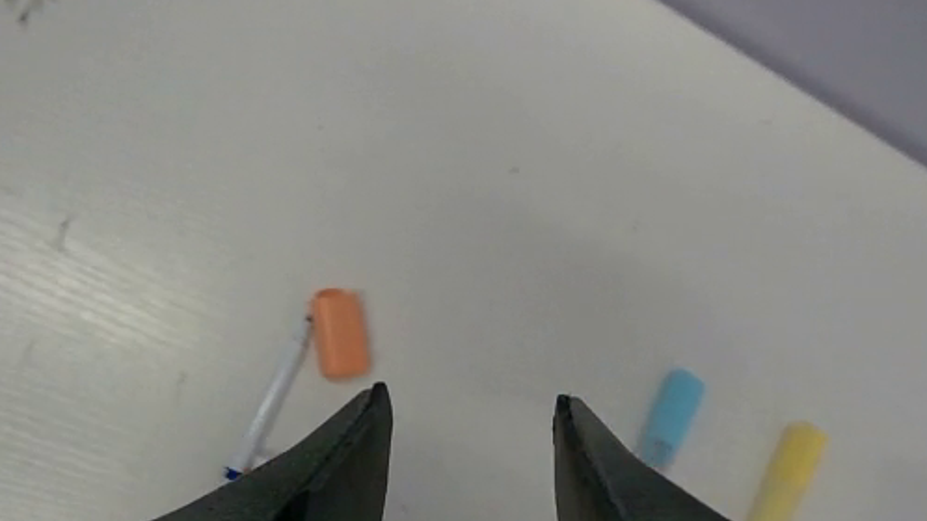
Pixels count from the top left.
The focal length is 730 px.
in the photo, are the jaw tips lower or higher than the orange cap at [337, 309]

lower

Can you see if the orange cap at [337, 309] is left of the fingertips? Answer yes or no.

yes

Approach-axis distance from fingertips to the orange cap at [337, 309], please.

approx. 14.8 centimetres

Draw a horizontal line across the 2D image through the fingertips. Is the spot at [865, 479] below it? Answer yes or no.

yes

